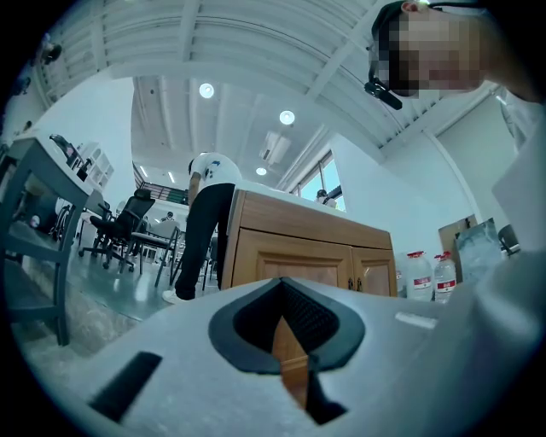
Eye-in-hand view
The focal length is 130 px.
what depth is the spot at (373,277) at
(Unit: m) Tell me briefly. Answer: The z-distance from the camera to the spot at (373,277) is 0.308 metres.
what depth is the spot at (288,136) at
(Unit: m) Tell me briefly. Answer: The z-distance from the camera to the spot at (288,136) is 5.036 metres.
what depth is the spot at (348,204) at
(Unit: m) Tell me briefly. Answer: The z-distance from the camera to the spot at (348,204) is 3.020 metres.
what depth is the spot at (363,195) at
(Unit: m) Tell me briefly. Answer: The z-distance from the camera to the spot at (363,195) is 2.633 metres.
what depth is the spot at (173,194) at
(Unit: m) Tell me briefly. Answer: The z-distance from the camera to the spot at (173,194) is 5.775 metres.
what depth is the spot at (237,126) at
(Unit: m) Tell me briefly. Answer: The z-distance from the camera to the spot at (237,126) is 5.084 metres.
